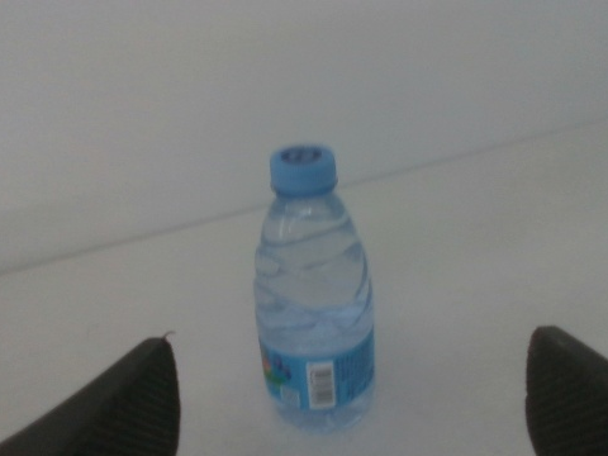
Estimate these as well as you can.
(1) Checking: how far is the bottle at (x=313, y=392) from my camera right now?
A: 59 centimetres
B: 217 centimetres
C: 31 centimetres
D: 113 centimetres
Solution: C: 31 centimetres
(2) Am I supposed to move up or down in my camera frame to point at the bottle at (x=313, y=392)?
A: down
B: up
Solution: A: down
